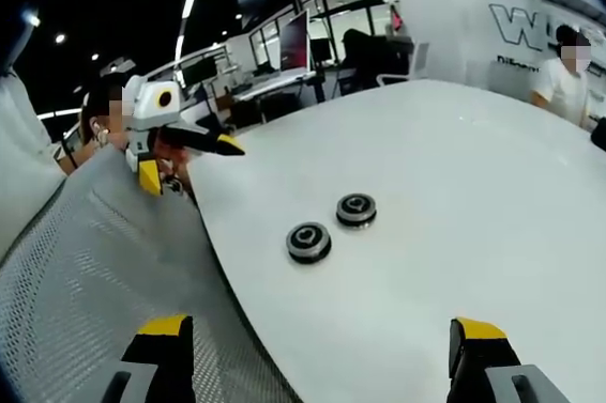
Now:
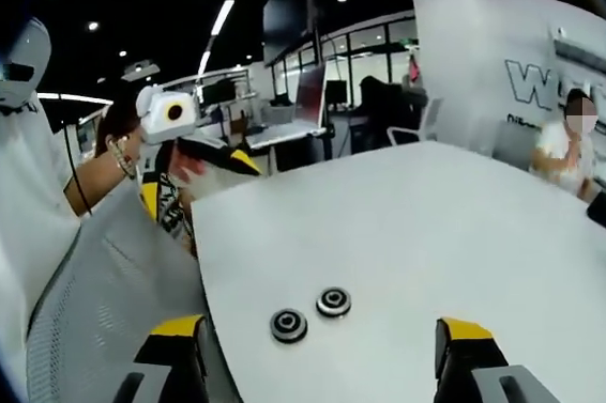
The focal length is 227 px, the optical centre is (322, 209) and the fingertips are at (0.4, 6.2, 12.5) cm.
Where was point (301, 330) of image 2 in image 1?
[323, 244]
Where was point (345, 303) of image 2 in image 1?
[369, 208]
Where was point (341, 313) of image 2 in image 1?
[366, 220]
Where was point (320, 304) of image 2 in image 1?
[341, 211]
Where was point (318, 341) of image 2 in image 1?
[342, 257]
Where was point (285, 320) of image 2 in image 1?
[303, 234]
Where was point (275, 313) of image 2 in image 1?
[291, 230]
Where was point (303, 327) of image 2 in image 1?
[326, 240]
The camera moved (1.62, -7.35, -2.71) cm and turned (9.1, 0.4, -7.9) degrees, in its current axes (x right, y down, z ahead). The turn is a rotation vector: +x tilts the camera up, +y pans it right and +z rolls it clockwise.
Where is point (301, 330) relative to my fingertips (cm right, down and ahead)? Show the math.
Match in image 1: (323, 244)
Lens distortion: too large to triangulate
Estimated depth: about 22.7 cm
Right of the camera: about -2.4 cm
Down from the camera: about 13.6 cm
From the fingertips = (right, down, depth) - fingertips = (-2.4, 13.6, 22.7) - (0.4, 6.2, 12.5) = (-2.8, 7.4, 10.2) cm
Between the fingers? no
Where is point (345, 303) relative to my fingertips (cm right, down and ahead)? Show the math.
Match in image 1: (369, 208)
Lens distortion: too large to triangulate
Estimated depth: about 25.8 cm
Right of the camera: about 2.7 cm
Down from the camera: about 11.4 cm
From the fingertips = (right, down, depth) - fingertips = (2.7, 11.4, 25.8) - (0.4, 6.2, 12.5) = (2.3, 5.2, 13.3) cm
Between the fingers? no
